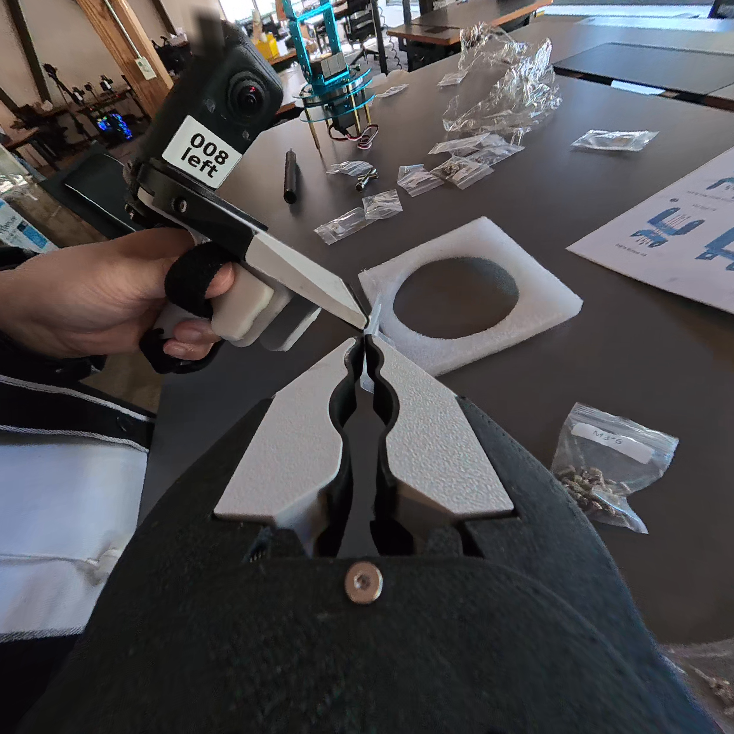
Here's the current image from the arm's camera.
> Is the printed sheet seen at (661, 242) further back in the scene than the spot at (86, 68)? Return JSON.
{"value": false}
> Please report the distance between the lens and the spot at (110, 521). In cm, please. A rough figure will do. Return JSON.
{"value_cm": 18}
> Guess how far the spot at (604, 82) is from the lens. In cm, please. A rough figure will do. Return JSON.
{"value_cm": 42}
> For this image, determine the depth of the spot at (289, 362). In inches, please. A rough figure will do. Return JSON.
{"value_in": 10}
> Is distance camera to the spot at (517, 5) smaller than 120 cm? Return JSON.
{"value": false}
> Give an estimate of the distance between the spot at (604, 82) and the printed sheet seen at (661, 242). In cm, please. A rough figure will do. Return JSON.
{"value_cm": 37}
